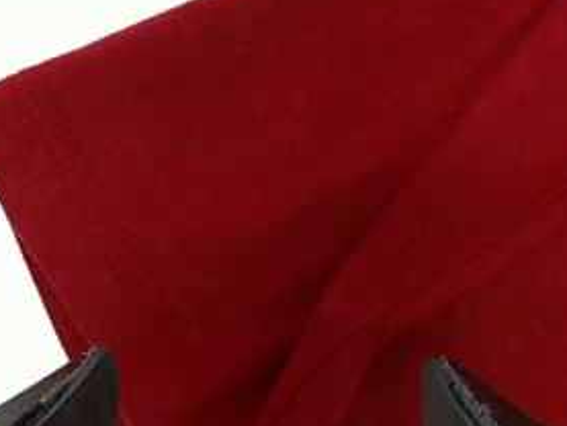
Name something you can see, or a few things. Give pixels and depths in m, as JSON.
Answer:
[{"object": "folded sleeve hem", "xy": [240, 394], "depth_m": 0.219}]

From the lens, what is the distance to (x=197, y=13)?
20.9 centimetres

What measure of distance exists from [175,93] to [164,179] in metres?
0.023

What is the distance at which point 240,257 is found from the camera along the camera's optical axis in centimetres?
21.8

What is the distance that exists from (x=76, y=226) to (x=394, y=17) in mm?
99

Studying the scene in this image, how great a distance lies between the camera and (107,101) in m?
0.210

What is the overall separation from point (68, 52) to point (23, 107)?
18 mm

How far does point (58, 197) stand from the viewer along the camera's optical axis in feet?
0.692

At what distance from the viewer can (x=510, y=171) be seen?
8.64 inches

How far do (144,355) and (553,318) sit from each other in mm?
117

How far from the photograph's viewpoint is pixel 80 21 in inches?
8.58

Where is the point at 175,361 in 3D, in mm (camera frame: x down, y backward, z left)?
(41, -217, 30)

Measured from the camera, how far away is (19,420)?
10.5 cm

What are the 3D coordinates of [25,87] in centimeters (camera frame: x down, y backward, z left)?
(-3.1, -20.6, 6.5)

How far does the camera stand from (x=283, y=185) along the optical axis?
0.217 meters
